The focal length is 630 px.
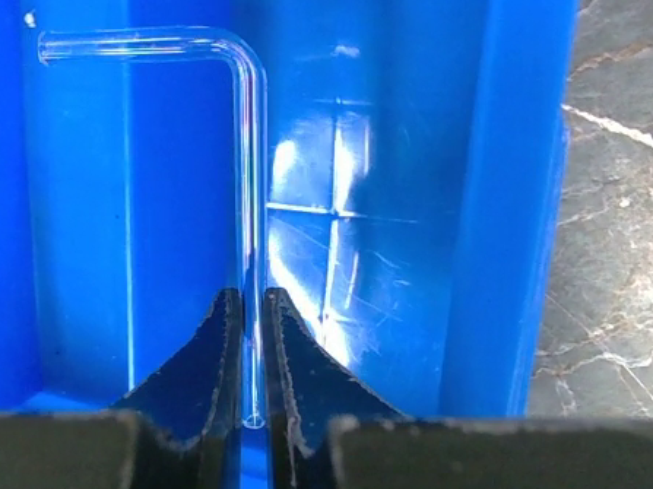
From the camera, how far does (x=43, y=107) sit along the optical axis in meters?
0.216

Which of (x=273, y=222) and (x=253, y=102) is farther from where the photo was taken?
(x=273, y=222)

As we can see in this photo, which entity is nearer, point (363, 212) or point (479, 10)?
point (479, 10)

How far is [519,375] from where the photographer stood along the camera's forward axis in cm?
11.3

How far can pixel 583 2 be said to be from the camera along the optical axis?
0.168 m

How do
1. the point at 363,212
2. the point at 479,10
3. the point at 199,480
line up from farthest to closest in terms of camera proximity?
1. the point at 363,212
2. the point at 479,10
3. the point at 199,480

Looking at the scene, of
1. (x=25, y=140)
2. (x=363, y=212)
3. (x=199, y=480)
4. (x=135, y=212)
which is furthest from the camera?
(x=25, y=140)

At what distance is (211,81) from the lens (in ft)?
0.571

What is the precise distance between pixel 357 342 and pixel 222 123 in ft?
0.268

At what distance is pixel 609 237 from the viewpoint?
181 millimetres

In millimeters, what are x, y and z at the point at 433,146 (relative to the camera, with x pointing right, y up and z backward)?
(30, 28, -185)

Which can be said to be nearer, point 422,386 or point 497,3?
point 497,3

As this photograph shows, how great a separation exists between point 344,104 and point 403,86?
0.018 meters

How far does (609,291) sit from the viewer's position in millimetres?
185

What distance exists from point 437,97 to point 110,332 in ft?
0.474

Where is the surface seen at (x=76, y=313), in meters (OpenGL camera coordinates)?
(-0.096, -0.026, -0.234)

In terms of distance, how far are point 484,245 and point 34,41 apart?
0.180m

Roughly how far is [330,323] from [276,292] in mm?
73

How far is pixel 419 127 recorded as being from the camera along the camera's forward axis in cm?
18.4

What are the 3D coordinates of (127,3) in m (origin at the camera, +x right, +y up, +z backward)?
(-0.045, 0.054, -0.137)

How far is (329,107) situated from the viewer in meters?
0.190

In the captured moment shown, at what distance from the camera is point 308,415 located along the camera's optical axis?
0.251 feet

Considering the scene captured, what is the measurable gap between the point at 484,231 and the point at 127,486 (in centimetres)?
8.4
